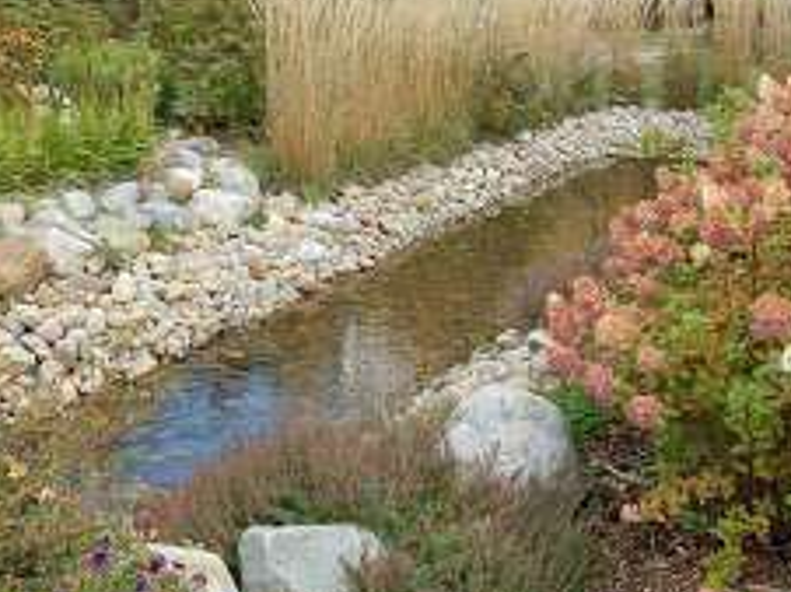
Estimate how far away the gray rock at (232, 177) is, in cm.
721.9
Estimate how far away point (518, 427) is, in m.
3.137
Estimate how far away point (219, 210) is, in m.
6.836
